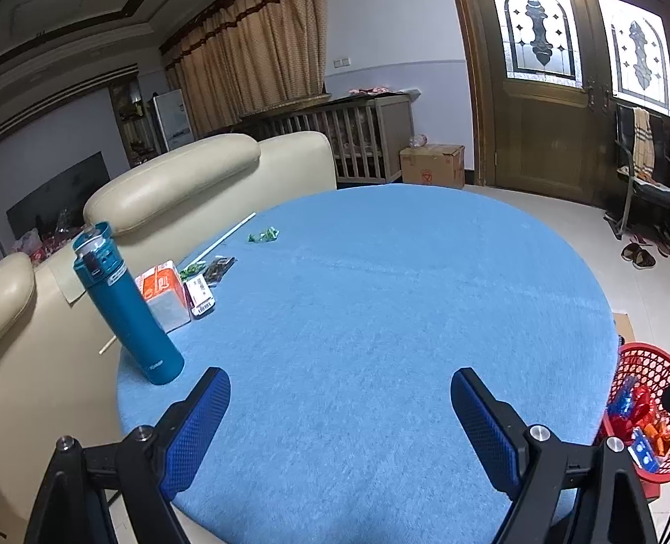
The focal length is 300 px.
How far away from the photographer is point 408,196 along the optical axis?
742mm

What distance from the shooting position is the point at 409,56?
206.0 centimetres

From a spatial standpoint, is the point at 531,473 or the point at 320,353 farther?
the point at 320,353

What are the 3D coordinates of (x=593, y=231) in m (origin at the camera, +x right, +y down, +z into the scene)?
(1.843, -0.327, 1.555)

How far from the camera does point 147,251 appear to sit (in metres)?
0.61

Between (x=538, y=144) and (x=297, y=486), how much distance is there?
9.001 ft

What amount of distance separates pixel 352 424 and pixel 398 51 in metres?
2.81

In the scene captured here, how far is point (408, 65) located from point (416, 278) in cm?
252.5

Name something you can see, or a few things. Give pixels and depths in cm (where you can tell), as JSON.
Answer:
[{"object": "dark packet", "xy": [219, 266], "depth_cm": 58.2}, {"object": "teal flask", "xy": [127, 305], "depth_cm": 28.4}, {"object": "long white straw", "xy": [225, 237], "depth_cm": 72.7}, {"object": "green wrapper", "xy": [263, 236], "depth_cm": 67.3}, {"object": "red mesh basket", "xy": [653, 360]}, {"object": "small white-and-black pack", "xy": [200, 294], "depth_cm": 48.9}]

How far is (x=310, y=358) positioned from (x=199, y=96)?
4.36m

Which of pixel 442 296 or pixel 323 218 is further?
pixel 323 218

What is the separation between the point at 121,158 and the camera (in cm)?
325.6

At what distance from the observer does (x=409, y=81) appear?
221.1 cm

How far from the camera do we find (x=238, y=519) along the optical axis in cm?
19.1

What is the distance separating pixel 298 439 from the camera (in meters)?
0.26

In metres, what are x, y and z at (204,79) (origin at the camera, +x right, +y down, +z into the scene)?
(-1.736, -2.617, 3.169)

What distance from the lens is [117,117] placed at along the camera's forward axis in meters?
3.03

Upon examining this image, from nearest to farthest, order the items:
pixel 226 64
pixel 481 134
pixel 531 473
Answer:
1. pixel 531 473
2. pixel 481 134
3. pixel 226 64
